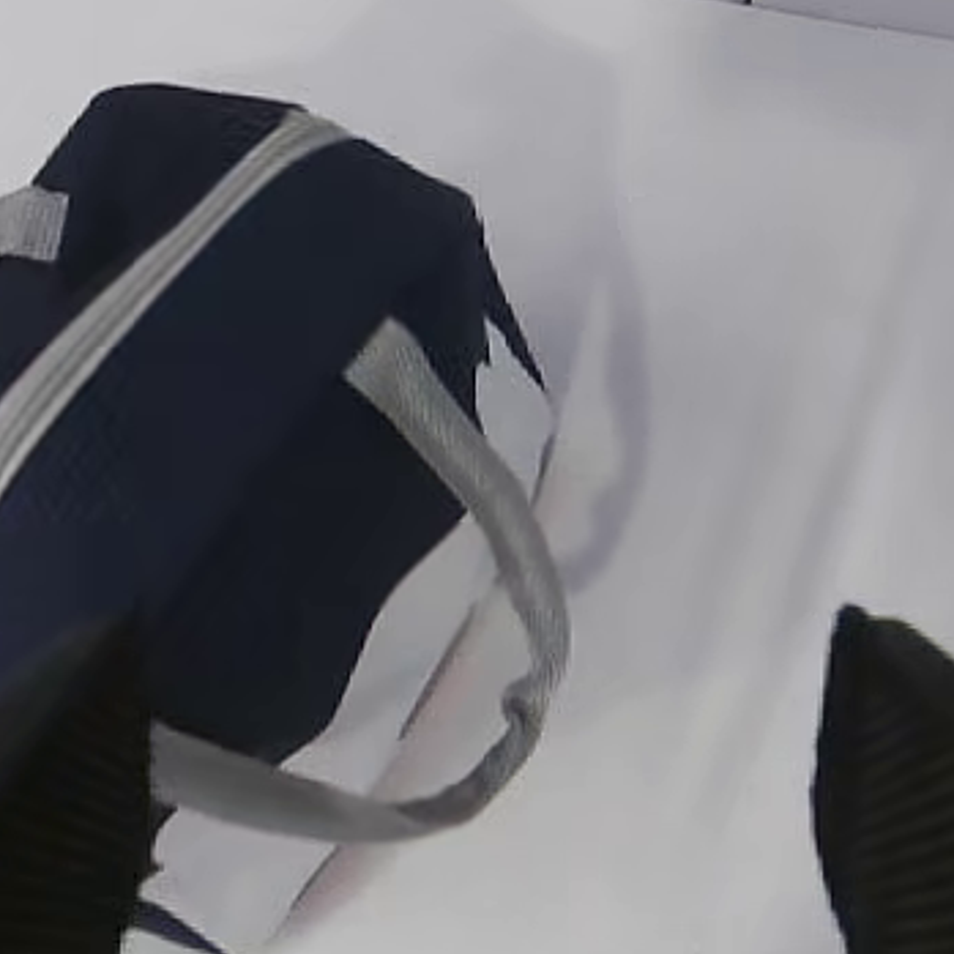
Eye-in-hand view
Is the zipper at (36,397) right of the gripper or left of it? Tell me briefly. Left, as far as I can tell.
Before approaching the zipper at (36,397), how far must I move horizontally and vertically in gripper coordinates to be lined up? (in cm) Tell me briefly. Go 9.3 centimetres to the left and 4.2 centimetres down.
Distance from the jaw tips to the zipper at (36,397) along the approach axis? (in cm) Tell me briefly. 17.3 centimetres from the fingertips.
